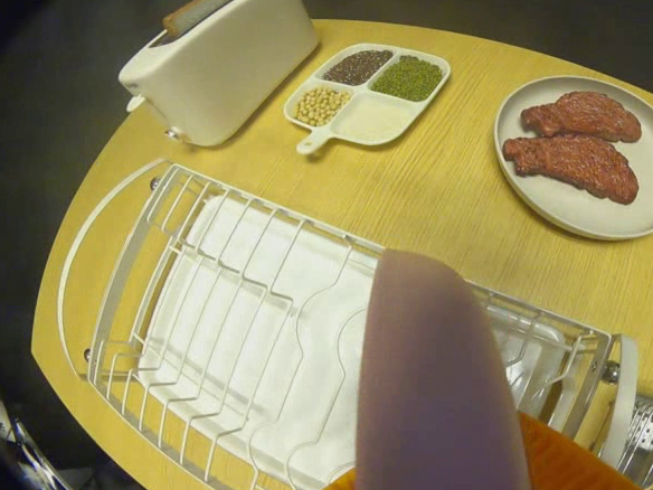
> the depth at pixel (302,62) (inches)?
18.2 in.
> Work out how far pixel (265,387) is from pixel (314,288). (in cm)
10.8 cm.
